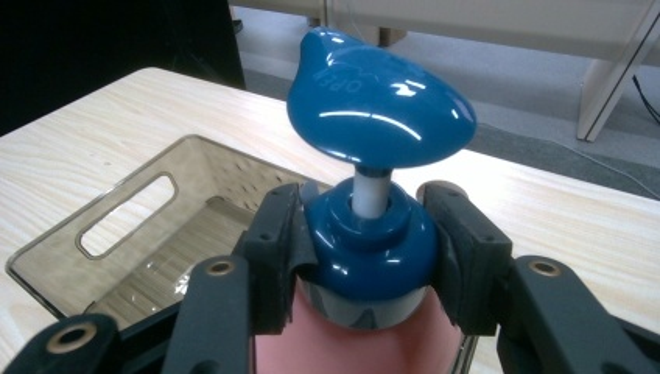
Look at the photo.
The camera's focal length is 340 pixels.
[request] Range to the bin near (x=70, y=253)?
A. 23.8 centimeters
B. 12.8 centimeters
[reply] A.
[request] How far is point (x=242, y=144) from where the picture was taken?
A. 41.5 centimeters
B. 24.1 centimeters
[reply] A.
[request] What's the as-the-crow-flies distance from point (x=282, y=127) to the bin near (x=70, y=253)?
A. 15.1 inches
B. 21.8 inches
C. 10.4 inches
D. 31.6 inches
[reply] C.
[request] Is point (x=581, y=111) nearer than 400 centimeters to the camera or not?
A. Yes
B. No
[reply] A.
